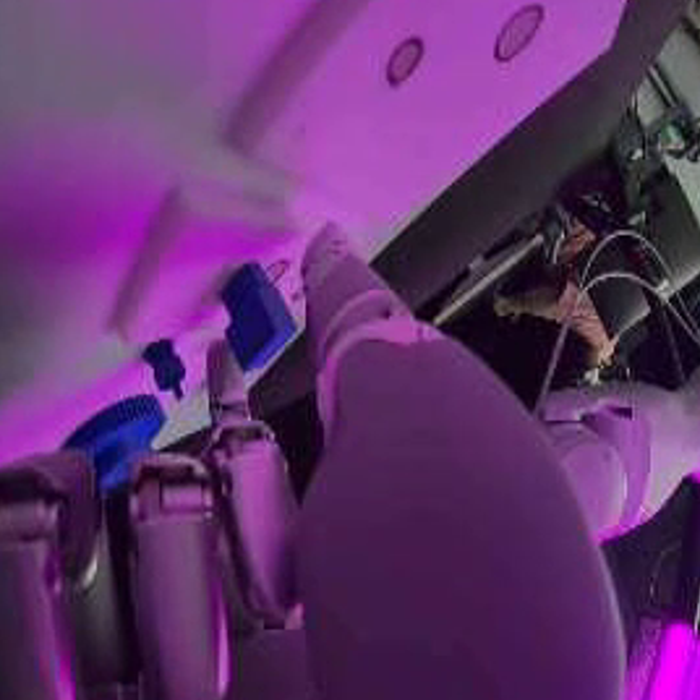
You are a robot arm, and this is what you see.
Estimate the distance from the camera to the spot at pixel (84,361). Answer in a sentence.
The range from the camera to the spot at pixel (84,361) is 10.5 centimeters.
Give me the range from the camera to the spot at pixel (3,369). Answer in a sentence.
From the viewpoint of this photo, the spot at pixel (3,369) is 7.3 centimeters away.
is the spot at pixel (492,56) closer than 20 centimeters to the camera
yes
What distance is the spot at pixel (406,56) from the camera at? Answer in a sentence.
Seen from the camera, the spot at pixel (406,56) lies at a depth of 8.5 centimeters.
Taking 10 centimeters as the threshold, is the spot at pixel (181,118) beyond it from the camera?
no
